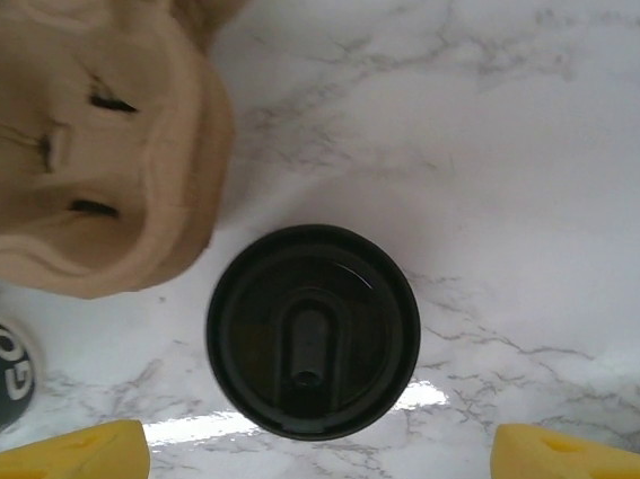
Could the fingertips reach the round black sip lid only by traveling more than 4.5 centimetres in a straight line?
A: No
B: Yes
B
If the robot picked up the brown cup carrier, which way would it have to carry it in the image to reach the round black sip lid, down or up?
A: up
B: down
B
Compared with the round black sip lid, is the brown cup carrier on the right or the left in the picture?
A: left
B: right
A
